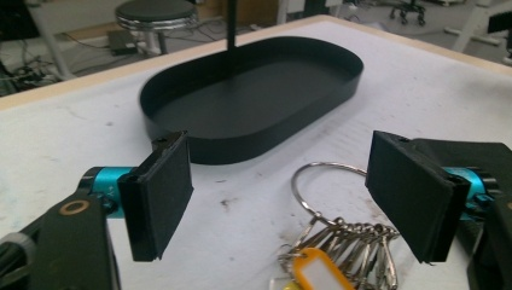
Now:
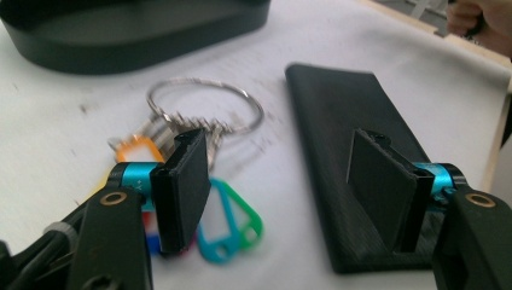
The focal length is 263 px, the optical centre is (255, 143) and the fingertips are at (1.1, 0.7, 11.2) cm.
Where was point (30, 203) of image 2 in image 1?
out of view
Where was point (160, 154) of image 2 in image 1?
[338, 269]
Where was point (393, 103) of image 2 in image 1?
out of view
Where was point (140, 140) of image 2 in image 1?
[312, 253]
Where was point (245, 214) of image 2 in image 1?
out of view
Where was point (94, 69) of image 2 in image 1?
[225, 159]
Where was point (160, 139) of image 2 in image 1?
[329, 249]
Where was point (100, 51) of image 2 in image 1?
[235, 143]
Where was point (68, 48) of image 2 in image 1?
[207, 143]
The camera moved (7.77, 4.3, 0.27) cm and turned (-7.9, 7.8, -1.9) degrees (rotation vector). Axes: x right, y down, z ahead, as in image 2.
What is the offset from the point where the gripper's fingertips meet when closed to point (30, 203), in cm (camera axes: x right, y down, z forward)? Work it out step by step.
In image 1: out of view, so can't triangulate
Estimated depth: about 14.2 cm
Right of the camera: about -12.3 cm
Down from the camera: about 3.3 cm
From the fingertips = (right, down, depth) - fingertips = (-12.3, 3.3, 14.2) - (1.1, 0.7, 11.2) = (-13.4, 2.6, 3.0) cm
Between the fingers? no
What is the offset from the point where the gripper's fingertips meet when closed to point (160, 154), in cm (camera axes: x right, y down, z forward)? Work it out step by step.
In image 1: (338, 269)
Lens distortion: small
Without the rotation = (338, 269) rotated by (7.9, -7.8, 1.9) degrees = (293, 226)
Disparity in x = 293 - 160 = 133 px
Pixels from centre = 293 - 255 = 38 px
Depth = (focal length * move right - pixels from centre * move ahead) / disparity = (263 * 7.77 - 38 * 0.27) / 133 = (2043.51 - 10.26) / 133 = 2033.25 / 133 = 15.3 cm
Right of the camera = (x - centre x) * depth / focal length = (160 - 255) * 15.3 / 263 = -5.5 cm
Down from the camera = (y - centre y) * depth / focal length = (154 - 143) * 15.3 / 263 = 0.6 cm
From the fingertips = (right, down, depth) - fingertips = (-5.5, 0.6, 15.3) - (1.1, 0.7, 11.2) = (-6.6, -0.1, 4.1) cm
Between the fingers? no
